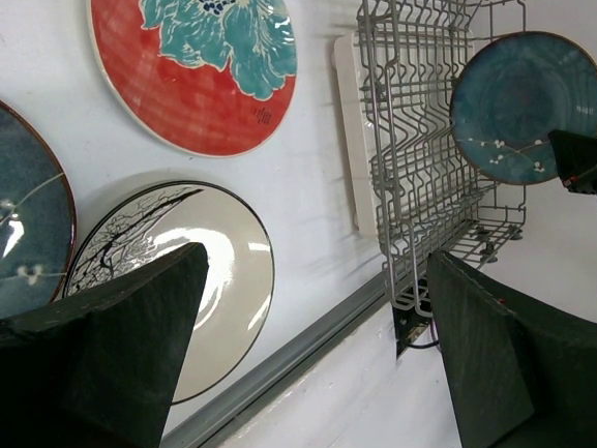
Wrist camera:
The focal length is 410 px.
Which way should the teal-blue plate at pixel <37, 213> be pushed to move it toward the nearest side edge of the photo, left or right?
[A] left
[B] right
A
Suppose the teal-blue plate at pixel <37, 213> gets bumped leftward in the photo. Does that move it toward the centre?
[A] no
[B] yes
A
